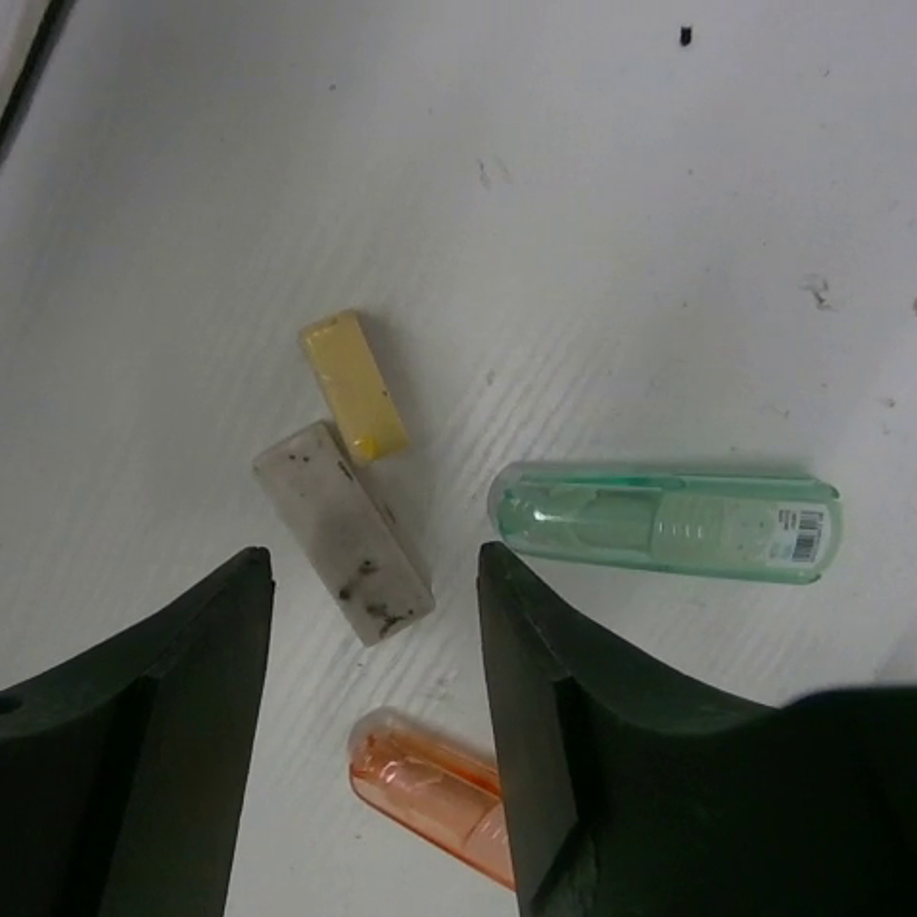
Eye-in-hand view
Input: Turned a quarter turn clockwise, would the white speckled eraser sit above the green tube in the picture?
Output: yes
Input: If the gripper visits the green tube and then comes home, is the homeward part of the trip rightward as seen from the wrist camera?
Output: no
Input: Would cropping away the right half of this picture keep the white speckled eraser in view?
Output: yes
